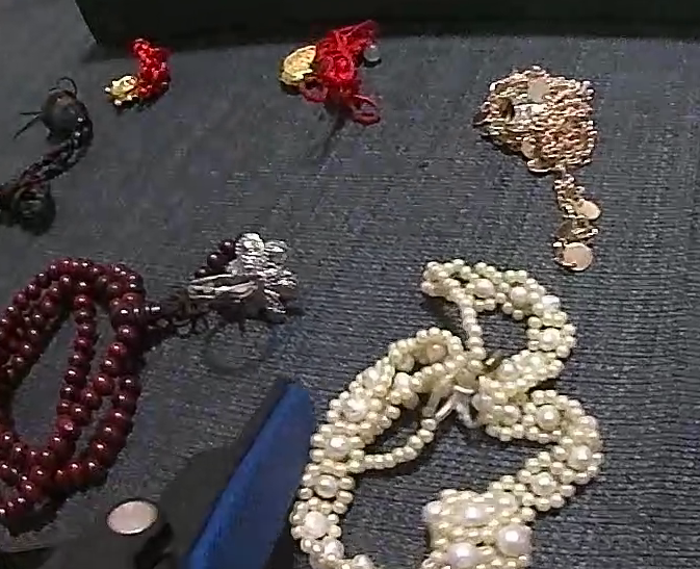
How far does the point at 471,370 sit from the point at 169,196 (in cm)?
11.5

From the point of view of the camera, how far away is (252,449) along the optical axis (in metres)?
0.098

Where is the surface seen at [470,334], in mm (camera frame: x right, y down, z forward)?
(24, 10, 126)

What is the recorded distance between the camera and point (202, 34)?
24.9 centimetres

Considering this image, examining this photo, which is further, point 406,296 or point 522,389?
point 406,296

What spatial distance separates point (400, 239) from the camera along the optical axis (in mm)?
156

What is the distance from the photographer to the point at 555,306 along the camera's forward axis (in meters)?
0.128

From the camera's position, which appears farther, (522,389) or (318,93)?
(318,93)

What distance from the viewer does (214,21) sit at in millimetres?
239

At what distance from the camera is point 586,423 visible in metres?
0.112

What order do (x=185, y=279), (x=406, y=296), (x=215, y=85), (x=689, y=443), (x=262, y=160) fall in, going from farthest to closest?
(x=215, y=85) > (x=262, y=160) > (x=185, y=279) > (x=406, y=296) > (x=689, y=443)

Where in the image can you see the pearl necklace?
[454,450]

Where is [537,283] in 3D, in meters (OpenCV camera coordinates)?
(0.039, 0.000, 0.131)

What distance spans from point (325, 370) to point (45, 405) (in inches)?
3.16

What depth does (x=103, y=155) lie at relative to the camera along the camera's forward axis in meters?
0.216

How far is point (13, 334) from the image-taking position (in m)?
0.163

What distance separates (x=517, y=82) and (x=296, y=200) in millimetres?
71

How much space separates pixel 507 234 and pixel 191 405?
0.279 feet
